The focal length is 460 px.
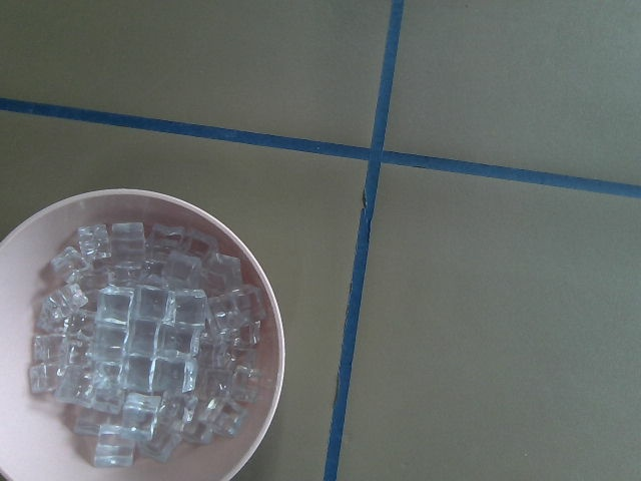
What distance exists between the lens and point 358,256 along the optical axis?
0.38m

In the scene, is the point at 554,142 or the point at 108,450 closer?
the point at 108,450

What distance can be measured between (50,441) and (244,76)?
0.31 metres

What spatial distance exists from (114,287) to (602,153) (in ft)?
1.30

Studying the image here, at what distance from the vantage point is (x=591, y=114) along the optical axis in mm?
383

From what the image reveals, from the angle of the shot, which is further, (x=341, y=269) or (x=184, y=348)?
(x=341, y=269)

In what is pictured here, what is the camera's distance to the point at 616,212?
38.0cm

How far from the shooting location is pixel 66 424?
1.088 feet

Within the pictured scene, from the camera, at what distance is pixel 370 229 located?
0.38 m

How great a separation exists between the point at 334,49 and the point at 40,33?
250mm

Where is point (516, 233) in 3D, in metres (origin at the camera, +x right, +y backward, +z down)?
(0.160, -0.380, -0.004)

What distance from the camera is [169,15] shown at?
391 millimetres

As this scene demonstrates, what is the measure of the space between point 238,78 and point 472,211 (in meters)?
0.22

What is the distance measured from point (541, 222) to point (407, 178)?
11.6cm

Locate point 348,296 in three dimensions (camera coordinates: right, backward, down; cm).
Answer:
(2.2, -37.9, 4.7)

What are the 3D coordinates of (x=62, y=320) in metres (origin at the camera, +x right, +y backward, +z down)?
(-0.186, -0.333, 0.058)

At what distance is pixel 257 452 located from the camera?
37.4cm

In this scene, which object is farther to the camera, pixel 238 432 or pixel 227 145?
pixel 227 145

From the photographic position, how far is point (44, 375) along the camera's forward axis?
0.33 metres

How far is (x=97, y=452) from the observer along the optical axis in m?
0.32

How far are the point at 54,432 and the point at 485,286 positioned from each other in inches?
13.42
